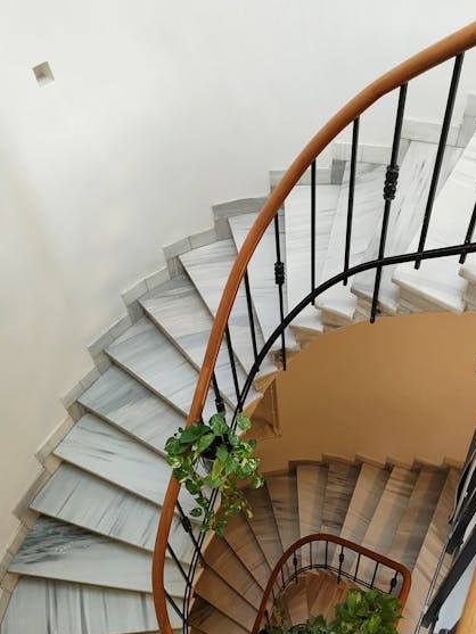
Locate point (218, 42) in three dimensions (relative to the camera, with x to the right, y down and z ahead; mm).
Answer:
(-132, -1822, 3915)

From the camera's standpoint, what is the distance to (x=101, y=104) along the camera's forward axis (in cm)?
369

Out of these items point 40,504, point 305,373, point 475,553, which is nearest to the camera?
point 475,553

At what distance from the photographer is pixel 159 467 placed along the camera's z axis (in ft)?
13.1

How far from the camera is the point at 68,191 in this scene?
3.73 meters

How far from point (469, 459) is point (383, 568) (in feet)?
9.39

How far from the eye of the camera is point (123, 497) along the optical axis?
13.1 ft

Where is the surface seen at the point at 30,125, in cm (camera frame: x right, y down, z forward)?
(-118, -109, 335)

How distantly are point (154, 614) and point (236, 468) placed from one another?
1.81 m

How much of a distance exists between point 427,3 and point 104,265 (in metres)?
2.67

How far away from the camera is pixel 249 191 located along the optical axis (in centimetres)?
459

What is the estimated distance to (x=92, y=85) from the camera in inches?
142

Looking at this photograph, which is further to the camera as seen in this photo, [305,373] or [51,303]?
[305,373]

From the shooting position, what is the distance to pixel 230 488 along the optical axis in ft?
9.12

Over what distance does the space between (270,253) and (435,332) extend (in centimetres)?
158

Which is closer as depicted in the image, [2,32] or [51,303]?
[2,32]

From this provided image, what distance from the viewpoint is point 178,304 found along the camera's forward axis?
4451mm

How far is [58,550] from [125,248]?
2131mm

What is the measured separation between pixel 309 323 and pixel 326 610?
418 centimetres

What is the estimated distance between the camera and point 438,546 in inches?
198

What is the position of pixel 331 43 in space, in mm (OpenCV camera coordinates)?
(617, -1794, 3870)

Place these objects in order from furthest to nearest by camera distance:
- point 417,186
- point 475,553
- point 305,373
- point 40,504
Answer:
point 305,373 → point 40,504 → point 417,186 → point 475,553

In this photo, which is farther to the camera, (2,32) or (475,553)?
(2,32)
